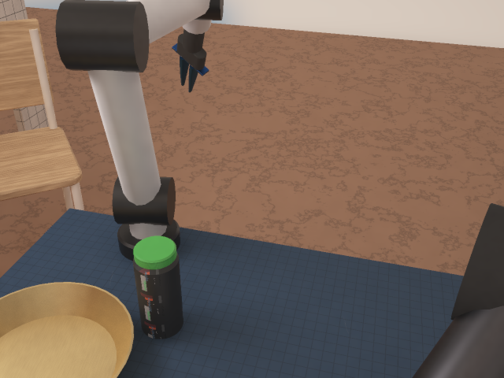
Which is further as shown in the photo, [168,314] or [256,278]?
[256,278]

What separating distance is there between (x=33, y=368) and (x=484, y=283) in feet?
1.945

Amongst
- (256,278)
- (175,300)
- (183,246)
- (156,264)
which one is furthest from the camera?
(183,246)

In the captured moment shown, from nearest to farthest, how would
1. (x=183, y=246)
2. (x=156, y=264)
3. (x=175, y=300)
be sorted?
(x=156, y=264)
(x=175, y=300)
(x=183, y=246)

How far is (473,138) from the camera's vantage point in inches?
115.17

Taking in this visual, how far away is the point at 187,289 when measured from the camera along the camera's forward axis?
32.08 inches

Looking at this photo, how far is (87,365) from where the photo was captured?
2.242 feet

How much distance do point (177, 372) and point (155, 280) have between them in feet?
0.425

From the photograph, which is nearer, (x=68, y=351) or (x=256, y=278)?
(x=68, y=351)

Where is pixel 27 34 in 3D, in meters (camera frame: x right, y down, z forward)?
(-0.748, -0.515, 1.703)

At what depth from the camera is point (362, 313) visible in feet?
2.551

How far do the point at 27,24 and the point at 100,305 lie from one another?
129.2 cm

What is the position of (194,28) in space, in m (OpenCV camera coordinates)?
(-0.113, -0.318, 1.015)

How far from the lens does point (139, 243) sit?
679 mm

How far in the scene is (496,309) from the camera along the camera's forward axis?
1.014 feet

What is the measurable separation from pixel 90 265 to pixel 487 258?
0.692 metres

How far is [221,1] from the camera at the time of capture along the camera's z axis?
3.198 feet

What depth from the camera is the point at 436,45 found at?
14.733 ft

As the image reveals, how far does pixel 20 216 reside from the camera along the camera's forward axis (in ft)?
7.226

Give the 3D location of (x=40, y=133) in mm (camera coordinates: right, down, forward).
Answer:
(-765, -201, 1852)

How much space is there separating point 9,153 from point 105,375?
1.270 meters

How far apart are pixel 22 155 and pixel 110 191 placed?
0.691 metres
